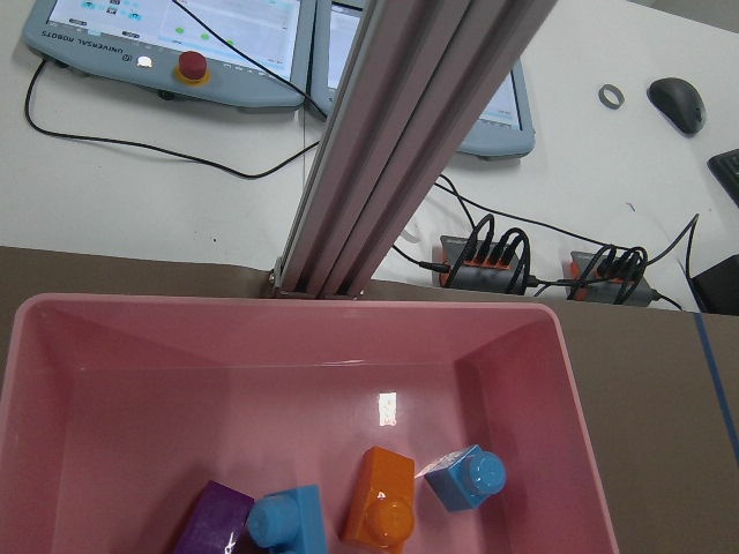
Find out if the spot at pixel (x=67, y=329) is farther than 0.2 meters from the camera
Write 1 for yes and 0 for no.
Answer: 1
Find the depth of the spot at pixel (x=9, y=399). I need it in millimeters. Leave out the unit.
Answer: 252
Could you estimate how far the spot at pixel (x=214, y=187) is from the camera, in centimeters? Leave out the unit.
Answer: 57.8
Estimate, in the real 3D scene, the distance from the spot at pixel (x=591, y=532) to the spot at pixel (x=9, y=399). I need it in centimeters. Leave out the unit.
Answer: 32.7
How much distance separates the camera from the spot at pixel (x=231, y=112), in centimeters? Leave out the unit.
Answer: 62.9
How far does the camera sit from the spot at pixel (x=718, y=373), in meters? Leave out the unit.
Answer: 0.531
